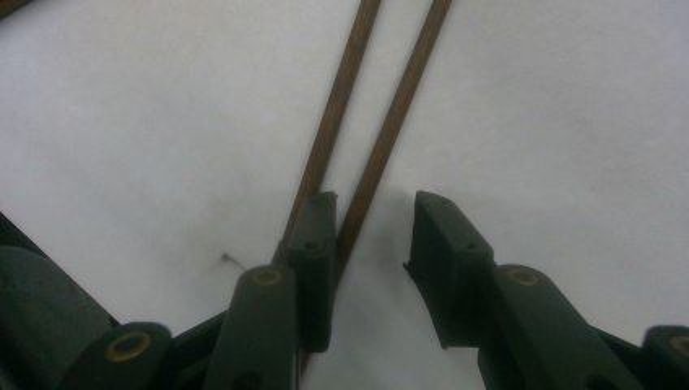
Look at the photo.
the surface at (364, 260) range from camera: 119 mm
the surface at (515, 142) camera range: 113 mm
estimated 3D distance, the surface at (364, 260) to the surface at (166, 164): 75 mm
depth at the surface at (353, 244): 119 mm
the surface at (195, 176) camera depth: 120 mm
Euclidean the surface at (353, 244)–the surface at (374, 264): 10 mm
